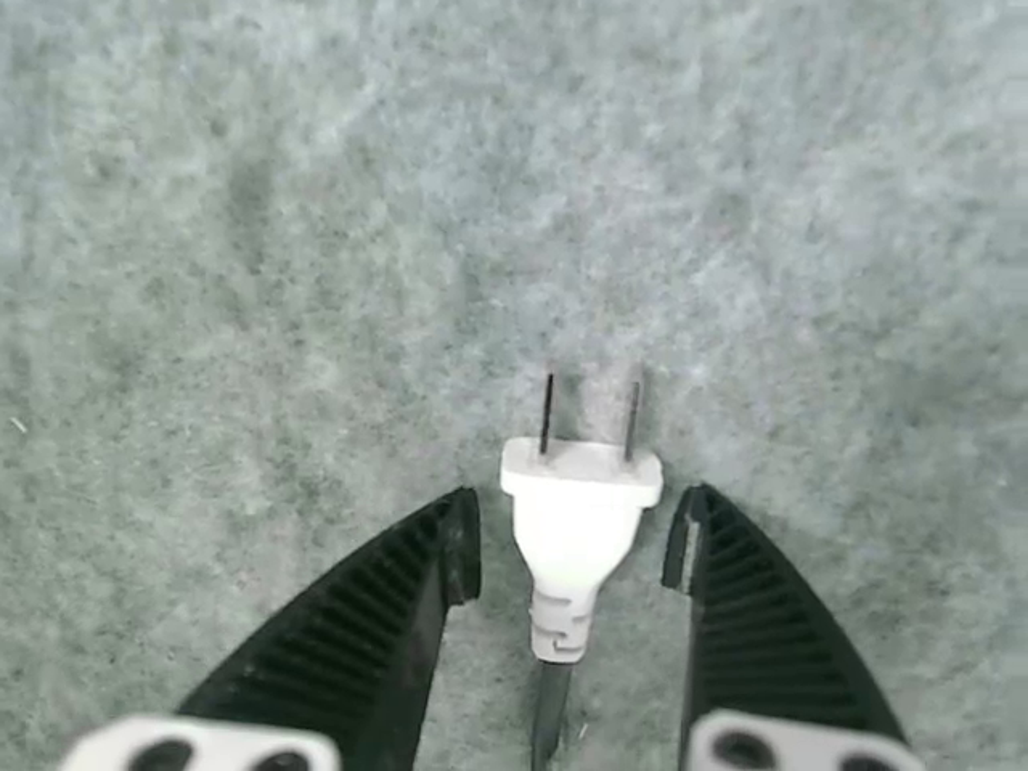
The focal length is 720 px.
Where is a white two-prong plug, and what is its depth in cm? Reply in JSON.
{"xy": [583, 493], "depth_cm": 12.7}
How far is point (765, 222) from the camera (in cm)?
11.5
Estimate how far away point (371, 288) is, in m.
0.13
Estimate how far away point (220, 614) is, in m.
0.16
